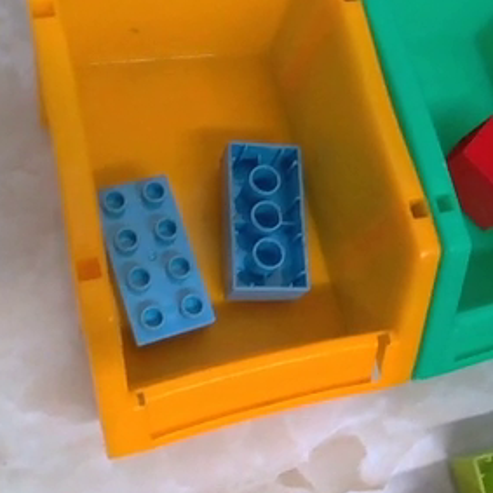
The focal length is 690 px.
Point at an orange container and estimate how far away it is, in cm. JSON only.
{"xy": [192, 37], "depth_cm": 30.5}
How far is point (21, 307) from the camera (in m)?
0.27
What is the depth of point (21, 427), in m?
0.26
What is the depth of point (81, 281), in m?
0.20
